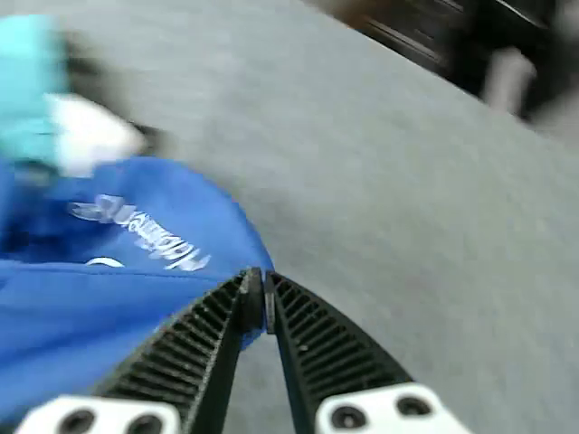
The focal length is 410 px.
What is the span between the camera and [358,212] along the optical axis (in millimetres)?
365

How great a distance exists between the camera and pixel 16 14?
0.352 meters

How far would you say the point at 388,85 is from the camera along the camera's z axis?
0.399 metres

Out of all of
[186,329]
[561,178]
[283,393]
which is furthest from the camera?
[561,178]

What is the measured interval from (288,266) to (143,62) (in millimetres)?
220

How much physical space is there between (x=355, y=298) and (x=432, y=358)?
8.0 cm

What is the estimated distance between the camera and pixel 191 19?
382mm

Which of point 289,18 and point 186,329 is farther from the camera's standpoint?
point 289,18

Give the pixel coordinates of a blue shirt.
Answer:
(109,298)

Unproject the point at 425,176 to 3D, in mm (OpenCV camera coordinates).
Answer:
(136, -33, 382)

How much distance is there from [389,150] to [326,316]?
0.303m

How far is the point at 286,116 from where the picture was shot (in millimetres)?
375

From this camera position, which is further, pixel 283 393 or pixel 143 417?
pixel 283 393

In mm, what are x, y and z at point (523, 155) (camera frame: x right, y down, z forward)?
(240, -57, 406)

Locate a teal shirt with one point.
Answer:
(27,89)

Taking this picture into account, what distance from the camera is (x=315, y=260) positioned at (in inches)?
13.83

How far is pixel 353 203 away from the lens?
36.6 centimetres

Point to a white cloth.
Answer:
[90, 145]

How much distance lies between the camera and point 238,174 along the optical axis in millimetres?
357

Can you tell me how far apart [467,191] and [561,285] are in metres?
0.120
